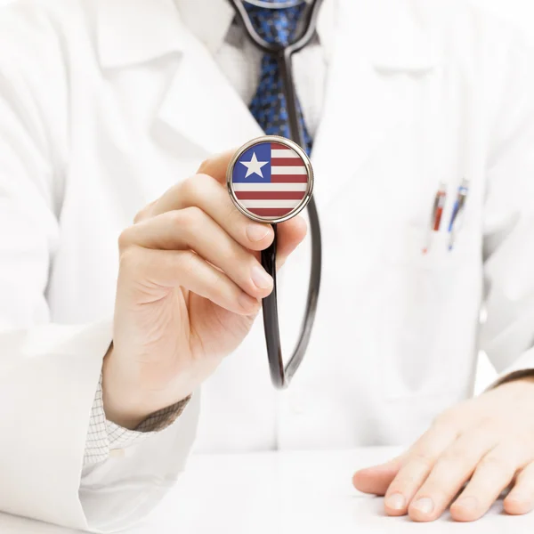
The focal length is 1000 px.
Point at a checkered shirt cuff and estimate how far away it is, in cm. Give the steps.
Position in the image: (119, 434)
Opposite edges: (85, 440), (186, 405)
Span in the image = sqrt((186 - 85)**2 + (440 - 405)**2) = 107 px
True span ~ 7.3 cm
Depth = focal length * true span / span in the image = 1000 * 7.3 / 107 = 68.2 cm
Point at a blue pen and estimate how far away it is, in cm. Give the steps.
Position in the image: (457, 212)
Opposite edges: (449, 249), (465, 179)
Span in the image = sqrt((465 - 449)**2 + (249 - 179)**2) = 72 px
True span ~ 6.3 cm
Depth = focal length * true span / span in the image = 1000 * 6.3 / 72 = 87.5 cm
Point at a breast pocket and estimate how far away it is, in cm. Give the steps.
Position in the image: (422, 312)
Opposite edges: (420, 396), (425, 229)
Span in the image = sqrt((425 - 420)**2 + (396 - 229)**2) = 167 px
True span ~ 14.8 cm
Depth = focal length * true span / span in the image = 1000 * 14.8 / 167 = 88.6 cm
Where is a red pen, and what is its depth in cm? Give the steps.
Position in the image: (436, 214)
Opposite edges: (425, 253), (444, 183)
Span in the image = sqrt((444 - 425)**2 + (253 - 183)**2) = 73 px
True span ~ 6.3 cm
Depth = focal length * true span / span in the image = 1000 * 6.3 / 73 = 86.3 cm
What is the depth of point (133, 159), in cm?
83.3
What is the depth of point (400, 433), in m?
0.875
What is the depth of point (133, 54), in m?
0.845
